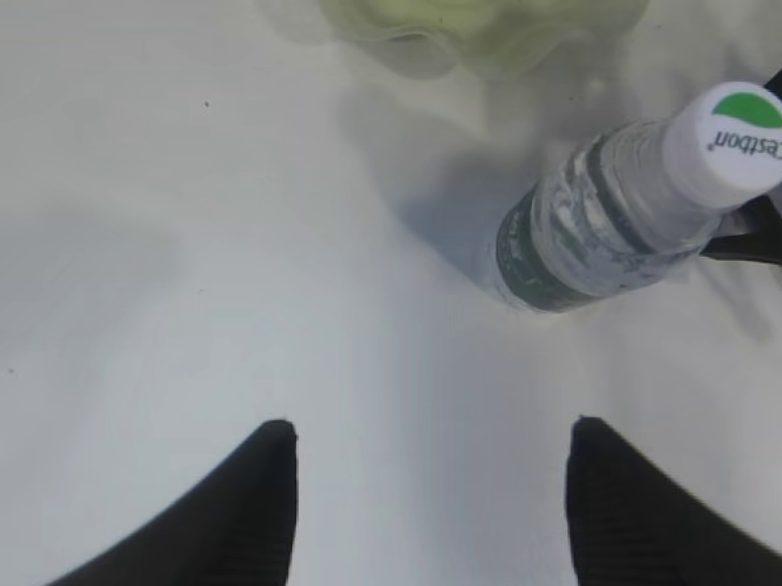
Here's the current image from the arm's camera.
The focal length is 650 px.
The bottle at pixel (641, 196) sits on which side of the fingers, left or right?
Right
What distance along the pointing axis separates the jaws from the bottle at pixel (641, 196), in centimetres?
~10.1 cm
